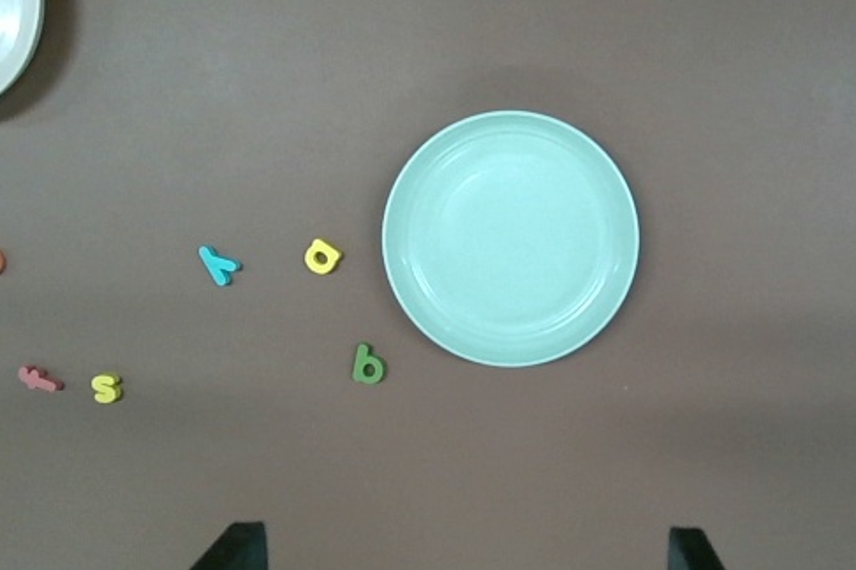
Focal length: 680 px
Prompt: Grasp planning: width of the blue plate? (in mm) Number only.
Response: 198

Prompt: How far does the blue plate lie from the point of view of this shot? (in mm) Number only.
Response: 544

